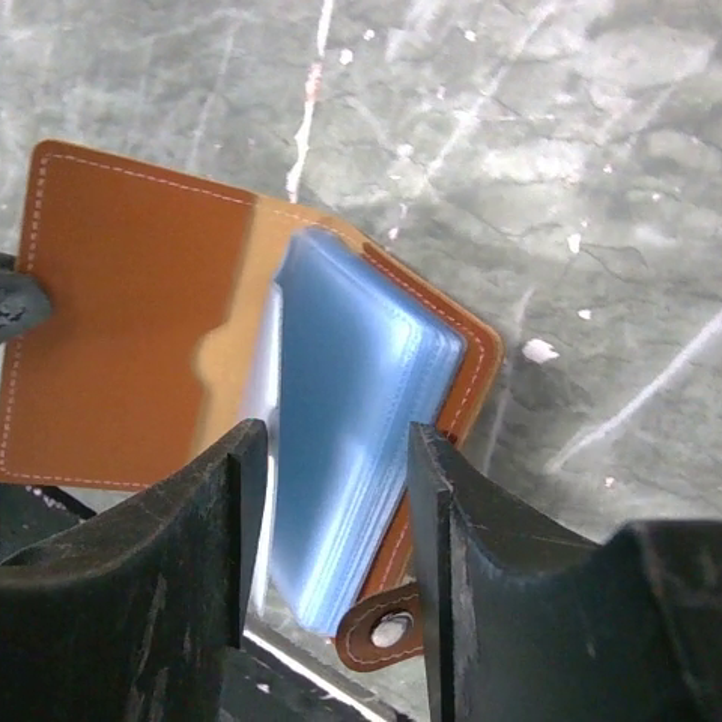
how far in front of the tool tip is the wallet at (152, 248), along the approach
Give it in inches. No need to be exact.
2 in
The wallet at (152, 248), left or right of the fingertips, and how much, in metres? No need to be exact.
0.05 m left
